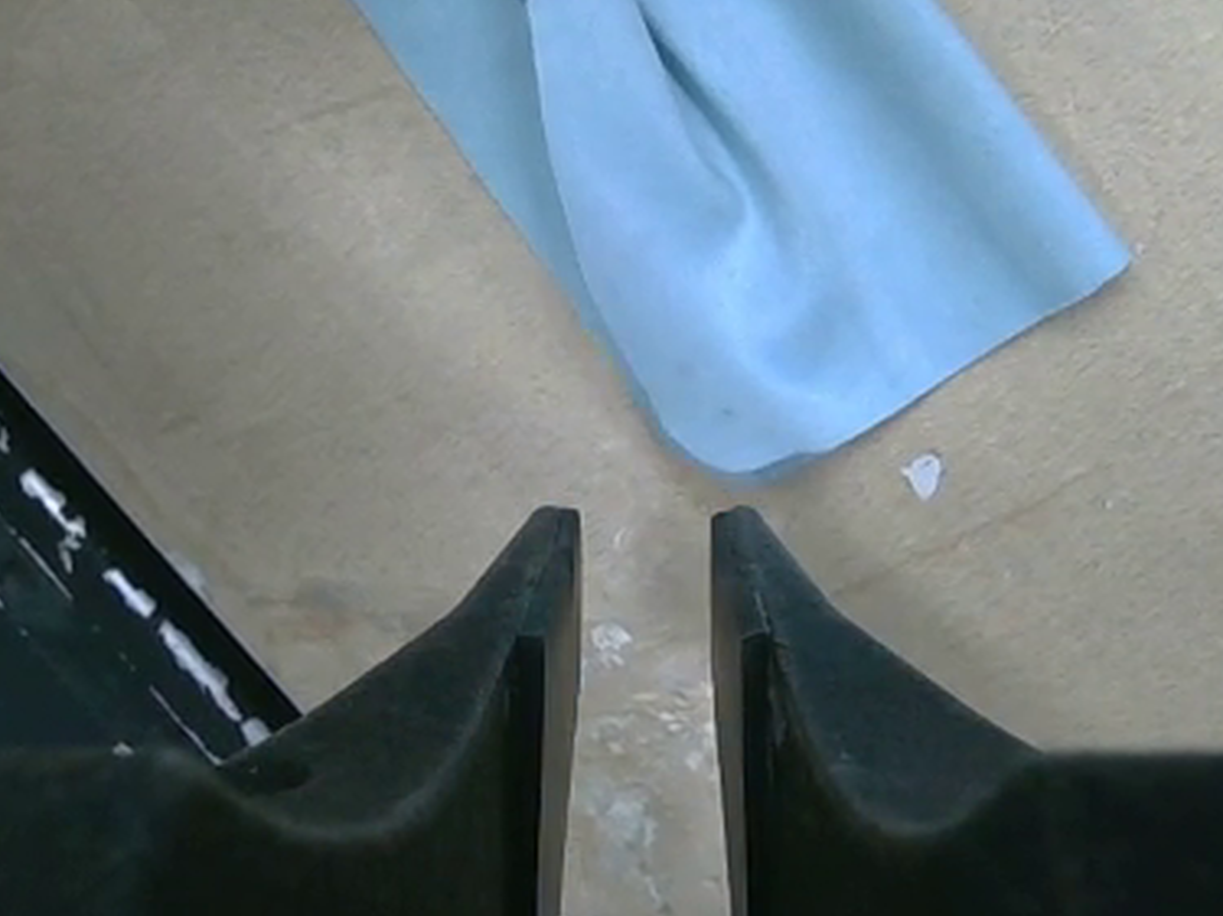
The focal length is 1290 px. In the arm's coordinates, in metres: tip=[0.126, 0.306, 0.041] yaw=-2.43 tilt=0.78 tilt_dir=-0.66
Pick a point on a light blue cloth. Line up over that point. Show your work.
Light blue cloth: pixel (679, 53)
Spot straight below the gripper: (689, 483)
Error right in the image ≈ 0.000 m
Error up in the image ≈ 0.058 m
Image right, in the arm's axes = (cos(yaw), sin(yaw)) = (cos(-2.43), sin(-2.43)) = (-0.757, -0.653)
Image up, in the arm's axes = (-sin(yaw), cos(yaw)) = (0.653, -0.757)
Move = error right × image right + error up × image up = 0.000 × (-0.757, -0.653) + 0.058 × (0.653, -0.757) = (0.038, -0.044) m
Target = tip + move = (0.126, 0.306) + (0.038, -0.044) = (0.164, 0.262) m
Length of the move = √(0.038² + (-0.044)²) = 0.058 m
Lined up already (within 0.02 m)? 0.058 ≥ 0.02, so no
